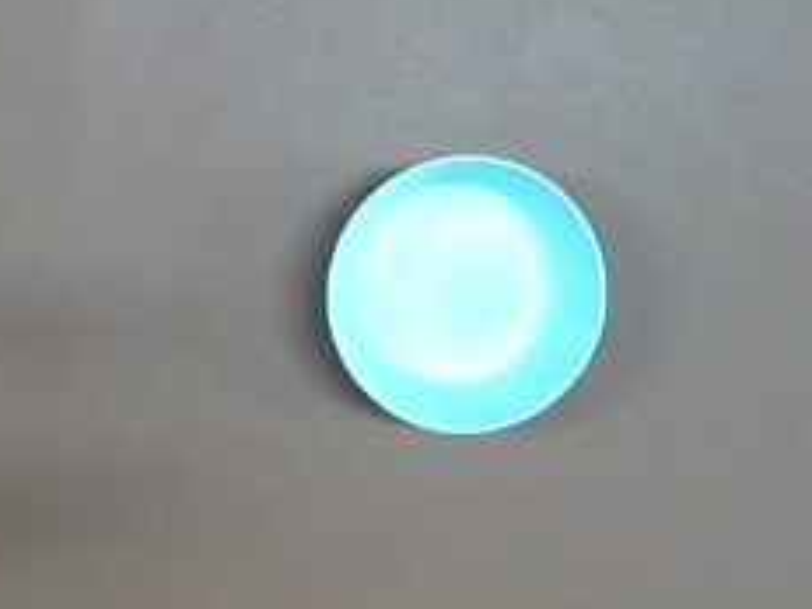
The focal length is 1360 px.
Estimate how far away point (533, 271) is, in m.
0.606
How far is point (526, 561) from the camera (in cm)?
63.2
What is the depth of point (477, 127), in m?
0.606
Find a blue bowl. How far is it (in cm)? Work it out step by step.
Position in the image: (463, 271)
Edges: (465, 155), (465, 432)
Span in pixels = 432 - 155 = 277 px
Actual span ~ 12.3 cm
Distance = focal length * actual span / span in pixels = 1360 * 12.3 / 277 = 60.4 cm
